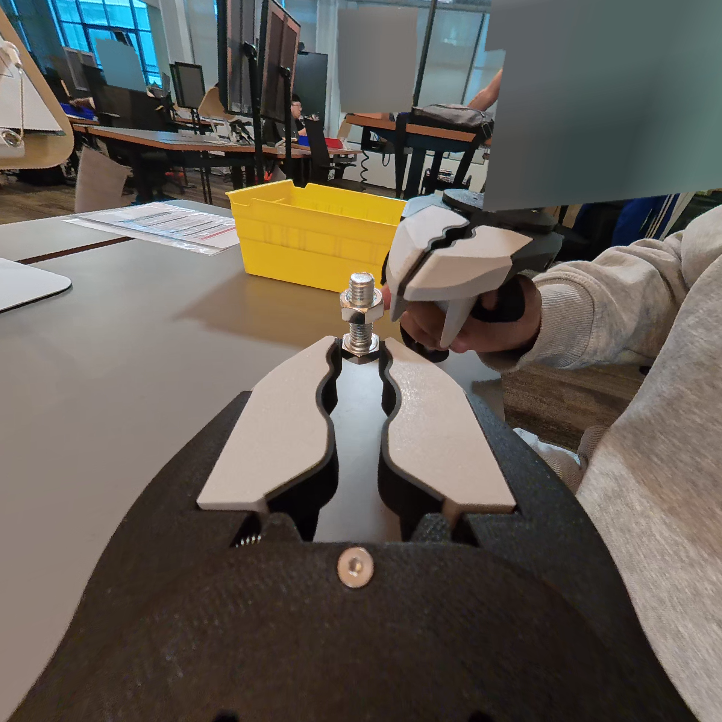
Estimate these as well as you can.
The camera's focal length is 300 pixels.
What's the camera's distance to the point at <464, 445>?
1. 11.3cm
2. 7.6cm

2.

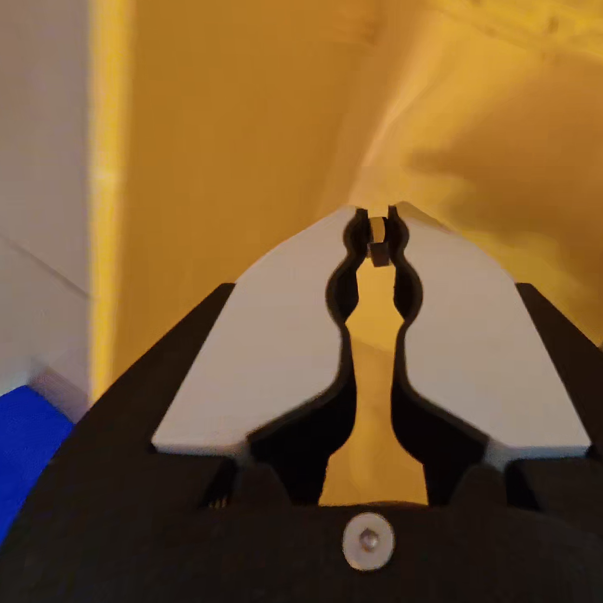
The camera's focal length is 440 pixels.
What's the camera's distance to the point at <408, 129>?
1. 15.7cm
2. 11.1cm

1.

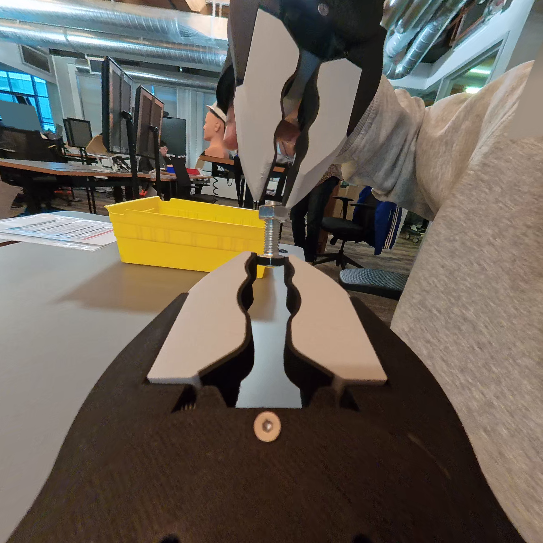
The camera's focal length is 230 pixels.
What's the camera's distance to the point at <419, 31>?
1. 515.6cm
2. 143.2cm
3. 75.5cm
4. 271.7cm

4.

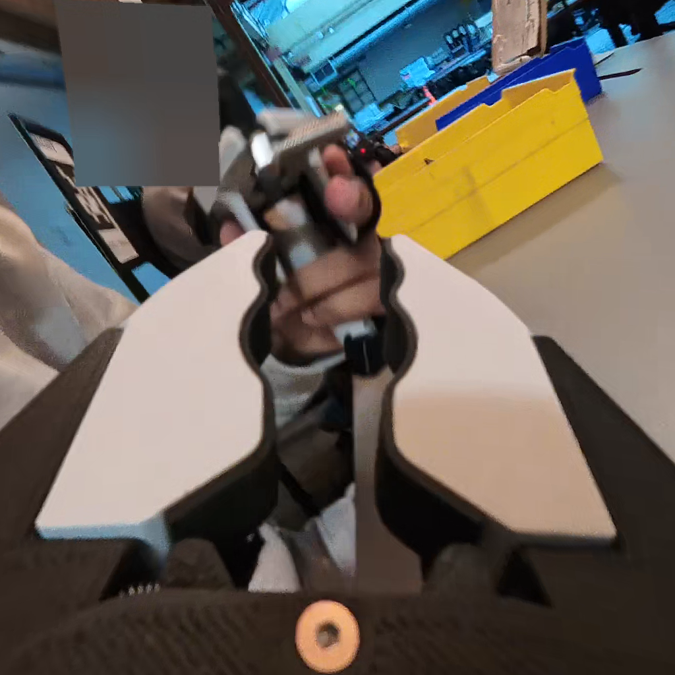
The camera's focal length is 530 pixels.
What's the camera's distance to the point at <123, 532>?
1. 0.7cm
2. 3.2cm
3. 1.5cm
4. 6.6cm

4.

